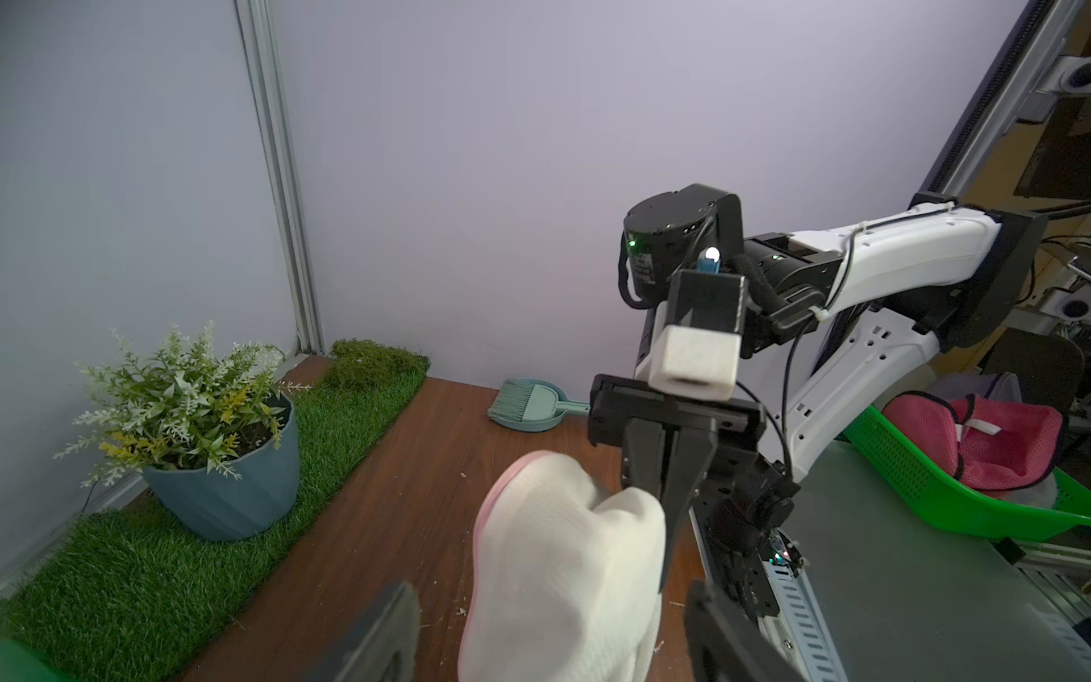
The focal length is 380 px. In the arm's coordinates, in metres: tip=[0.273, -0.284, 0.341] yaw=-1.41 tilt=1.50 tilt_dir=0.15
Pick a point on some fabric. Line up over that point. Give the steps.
Fabric: pixel (562, 621)
Where the gripper would land: below the picture
Gap right in the picture ≈ 0.010 m
Gap up in the picture ≈ 0.014 m
Picture right, in the arm's axes = (cos(yaw), sin(yaw)) = (cos(-1.41), sin(-1.41)) = (0.160, -0.987)
Picture up, in the arm's axes = (-sin(yaw), cos(yaw)) = (0.987, 0.160)
Move = gap right × picture right + gap up × picture up = 0.010 × (0.160, -0.987) + 0.014 × (0.987, 0.160) = (0.015, -0.008) m
Goal = tip + move = (0.273, -0.284) + (0.015, -0.008) = (0.288, -0.292) m
Distance to move = √(0.015² + (-0.008)²) = 0.017 m
Lined up to begin with (within 0.02 m)? 0.017 < 0.02, so yes
